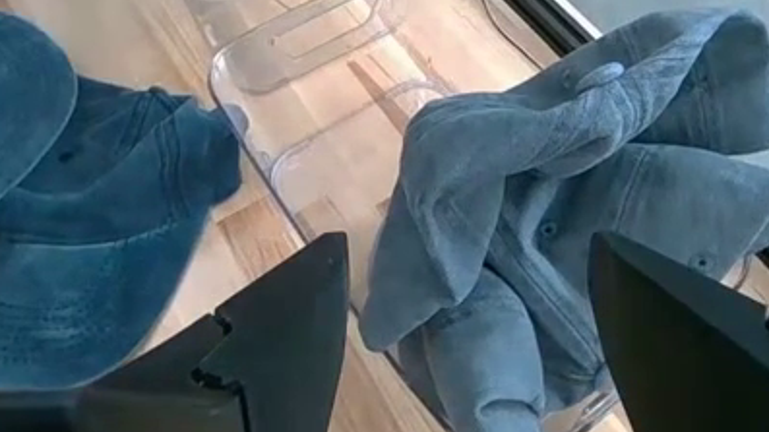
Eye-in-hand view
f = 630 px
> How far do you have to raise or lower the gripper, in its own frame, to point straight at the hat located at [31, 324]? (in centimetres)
The gripper should go 14.4 cm down.
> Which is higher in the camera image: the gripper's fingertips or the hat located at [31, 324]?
In the camera image, the gripper's fingertips appear higher than the hat located at [31, 324].
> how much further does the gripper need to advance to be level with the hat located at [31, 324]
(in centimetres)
17.3 cm.
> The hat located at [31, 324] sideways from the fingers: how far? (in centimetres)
From here, 21.3 cm to the left.
